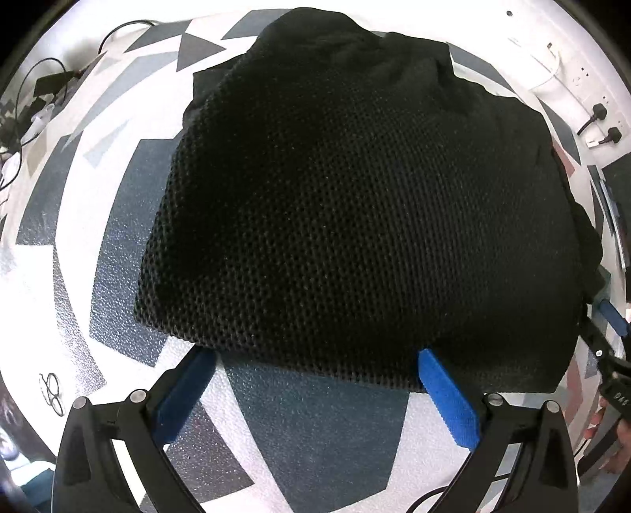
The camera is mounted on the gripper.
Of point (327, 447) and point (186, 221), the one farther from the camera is point (327, 447).
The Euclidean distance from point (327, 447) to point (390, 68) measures 253 mm.
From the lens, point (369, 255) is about 105 mm away.
